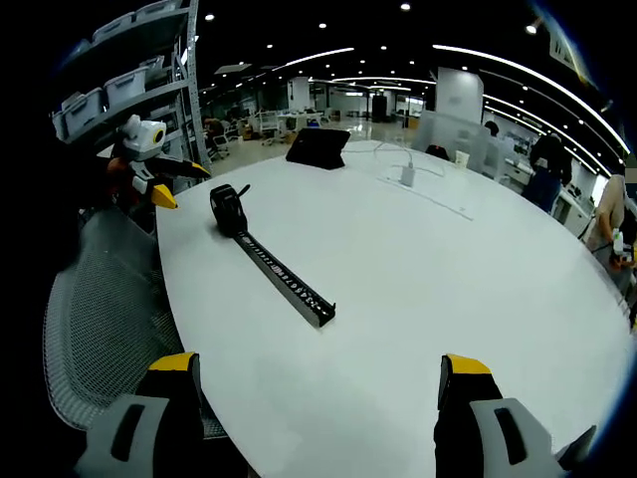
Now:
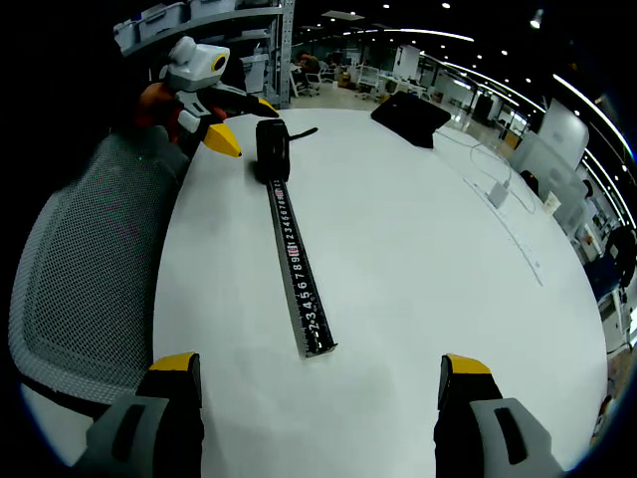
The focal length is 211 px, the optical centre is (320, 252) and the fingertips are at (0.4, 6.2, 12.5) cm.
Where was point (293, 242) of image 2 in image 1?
[274, 265]
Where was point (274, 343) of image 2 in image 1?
[288, 339]
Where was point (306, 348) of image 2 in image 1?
[316, 318]
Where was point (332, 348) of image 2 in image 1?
[334, 311]
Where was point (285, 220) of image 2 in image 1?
[261, 254]
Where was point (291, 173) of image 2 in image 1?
[248, 223]
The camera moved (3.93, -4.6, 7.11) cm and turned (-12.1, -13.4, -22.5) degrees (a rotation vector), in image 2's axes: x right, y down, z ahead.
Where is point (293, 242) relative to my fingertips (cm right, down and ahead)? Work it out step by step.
Match in image 1: (274, 265)
Lens distortion: small
Corrected for the turn = (274, 265) rotated by (12.1, 13.4, 22.5) degrees = (330, 212)
Parallax in x = 330 - 293 = 37 px
Pixels from centre = 330 - 320 = 10 px
Depth = (focal length * move right - pixels from centre * move ahead) / parallax = (211 * 3.93 - 10 * 7.11) / 37 = (829.23 - 71.1) / 37 = 758.13 / 37 = 20.5 cm
Right of the camera = (x - centre x) * depth / focal length = (293 - 320) * 20.5 / 211 = -2.6 cm
Down from the camera = (y - centre y) * depth / focal length = (242 - 252) * 20.5 / 211 = -1.0 cm
Offset = (right, down, depth) - fingertips = (-2.6, -1.0, 20.5) - (0.4, 6.2, 12.5) = (-3.0, -7.2, 8.0) cm
Is that point where the fingertips would close? no
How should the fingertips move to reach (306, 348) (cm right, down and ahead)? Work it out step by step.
Match in image 1: (316, 318)
Lens distortion: small
Corrected for the turn = (316, 318) rotated by (12.1, 13.4, 22.5) degrees = (348, 276)
Parallax in y = 276 - 348 = -72 px
Pixels from centre = 276 - 252 = 24 px
Depth = (focal length * move down - pixels from centre * move ahead) / parallax = (211 * (-4.6) - 24 * 7.11) / (-72) = (-970.6 - 170.64) / (-72) = -1141.24 / (-72) = 15.9 cm
Right of the camera: about -1.1 cm
Down from the camera: about 7.7 cm
Offset = (right, down, depth) - fingertips = (-1.1, 7.7, 15.9) - (0.4, 6.2, 12.5) = (-1.5, 1.5, 3.4) cm
Is that point where the fingertips would close? no
